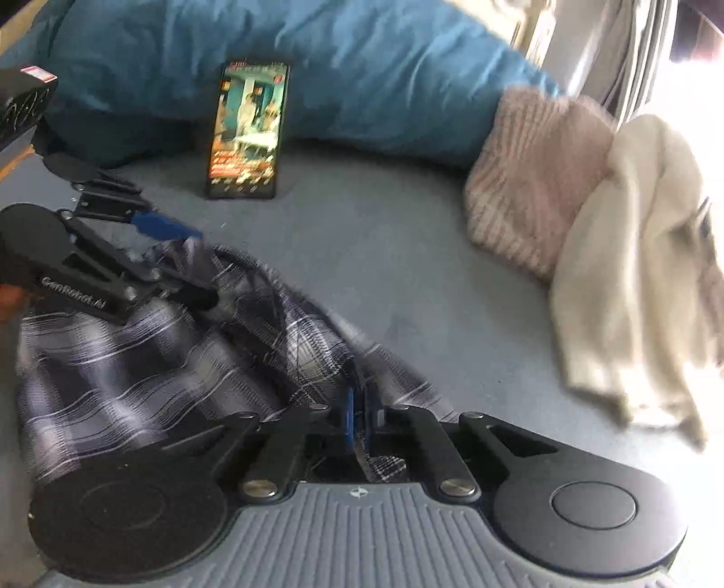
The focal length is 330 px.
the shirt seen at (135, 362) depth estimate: 14.7 cm.
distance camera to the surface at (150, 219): 18.8 cm.
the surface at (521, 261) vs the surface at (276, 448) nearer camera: The surface at (276, 448).
